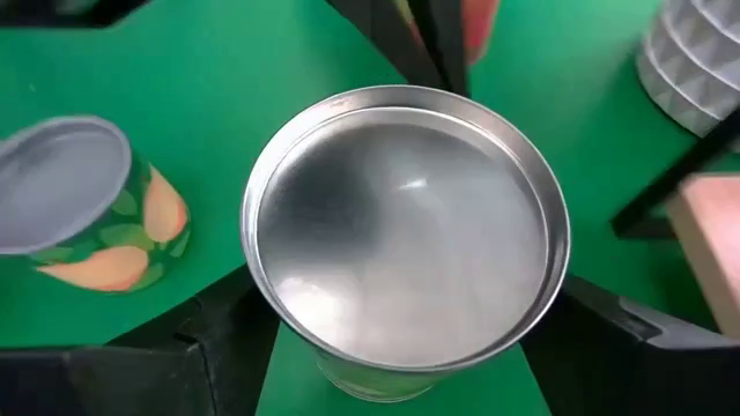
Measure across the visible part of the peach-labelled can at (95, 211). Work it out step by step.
Real span ≈ 7.8 cm
Edges: (95, 117), (95, 289)
Span in pixels = 289 - 117 = 172 px
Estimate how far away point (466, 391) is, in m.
0.163
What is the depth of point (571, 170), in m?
0.217
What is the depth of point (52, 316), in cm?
18.8
